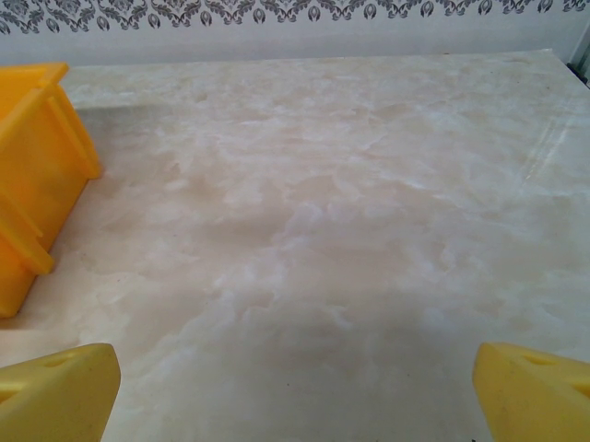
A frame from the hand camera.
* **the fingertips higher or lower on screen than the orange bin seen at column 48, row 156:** lower
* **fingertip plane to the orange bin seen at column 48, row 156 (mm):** 160
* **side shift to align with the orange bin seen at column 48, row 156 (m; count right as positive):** -0.159
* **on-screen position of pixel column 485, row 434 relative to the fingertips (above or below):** below
